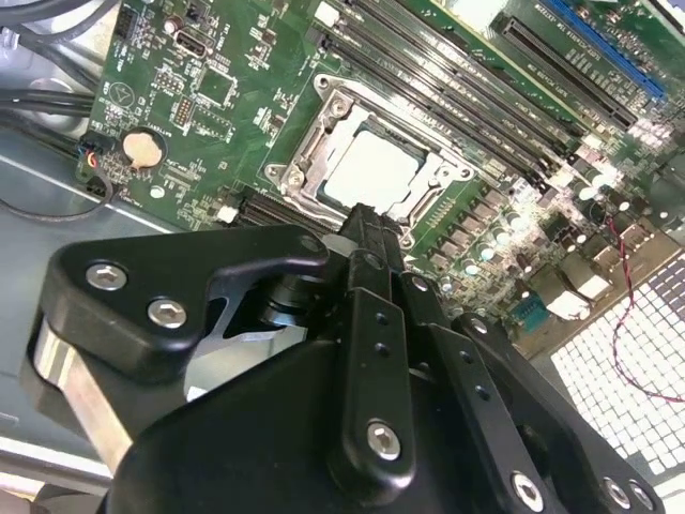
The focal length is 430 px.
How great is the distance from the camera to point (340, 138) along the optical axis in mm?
222

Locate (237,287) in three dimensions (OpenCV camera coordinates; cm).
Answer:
(-2.2, 0.7, 9.1)

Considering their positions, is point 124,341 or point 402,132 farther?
point 402,132

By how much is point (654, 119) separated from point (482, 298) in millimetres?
143

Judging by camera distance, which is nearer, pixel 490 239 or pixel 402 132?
pixel 402 132

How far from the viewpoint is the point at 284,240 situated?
4.14 inches

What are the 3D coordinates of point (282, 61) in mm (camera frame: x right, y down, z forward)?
(-29, -95, 207)

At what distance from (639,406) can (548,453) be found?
0.571 ft

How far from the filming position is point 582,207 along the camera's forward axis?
0.256 metres

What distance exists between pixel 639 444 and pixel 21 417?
0.882ft

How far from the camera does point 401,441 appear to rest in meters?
0.064

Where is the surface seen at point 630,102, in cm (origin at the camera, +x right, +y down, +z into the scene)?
(15.2, -8.0, 22.0)

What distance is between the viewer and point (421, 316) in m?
0.107

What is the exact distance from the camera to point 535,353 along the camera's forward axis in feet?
0.946

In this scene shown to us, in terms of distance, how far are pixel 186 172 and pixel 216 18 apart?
8.3cm

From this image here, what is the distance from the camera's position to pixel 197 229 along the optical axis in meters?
0.262

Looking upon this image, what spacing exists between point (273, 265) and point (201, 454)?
0.157 feet

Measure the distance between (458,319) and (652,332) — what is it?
0.582 ft

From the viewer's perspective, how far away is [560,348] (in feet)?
0.906

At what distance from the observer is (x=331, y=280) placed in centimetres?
11.1

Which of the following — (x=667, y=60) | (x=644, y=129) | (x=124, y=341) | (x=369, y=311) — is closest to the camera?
(x=124, y=341)

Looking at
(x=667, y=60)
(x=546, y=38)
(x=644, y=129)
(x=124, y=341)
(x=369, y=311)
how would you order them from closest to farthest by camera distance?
(x=124, y=341)
(x=369, y=311)
(x=667, y=60)
(x=546, y=38)
(x=644, y=129)

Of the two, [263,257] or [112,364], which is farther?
[263,257]
